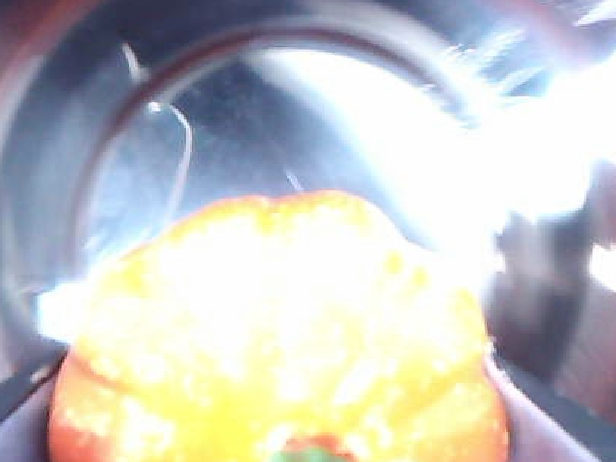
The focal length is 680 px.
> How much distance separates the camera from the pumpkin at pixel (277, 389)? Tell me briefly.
10.1 centimeters, roughly.
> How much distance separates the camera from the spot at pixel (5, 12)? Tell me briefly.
16.0 centimeters, roughly.
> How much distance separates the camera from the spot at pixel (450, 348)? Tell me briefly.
10.9 centimeters, roughly.
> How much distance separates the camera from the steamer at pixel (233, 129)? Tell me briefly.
21.1 centimeters, roughly.
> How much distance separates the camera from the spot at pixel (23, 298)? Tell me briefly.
18.0 centimeters, roughly.
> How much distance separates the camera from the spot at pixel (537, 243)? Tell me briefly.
21.0 centimeters, roughly.
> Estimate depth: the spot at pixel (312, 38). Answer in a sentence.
The spot at pixel (312, 38) sits about 20.9 centimeters away.
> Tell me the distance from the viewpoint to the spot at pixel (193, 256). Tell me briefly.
Looks like 10.5 centimeters.
